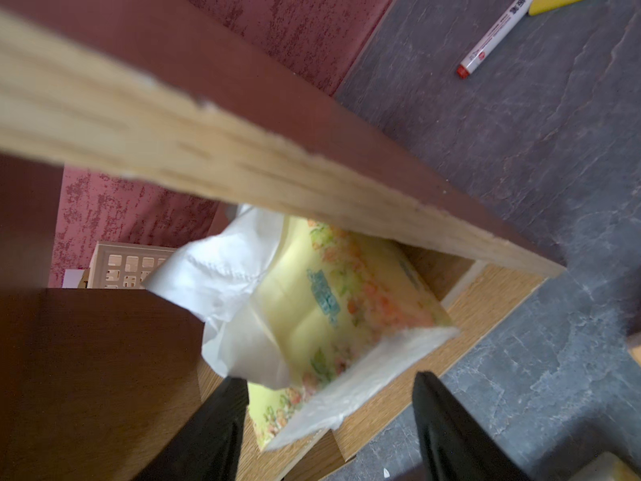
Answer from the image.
The gap from the gripper tips to the yellow tissue pack seen at (347, 309) is around 3 cm.
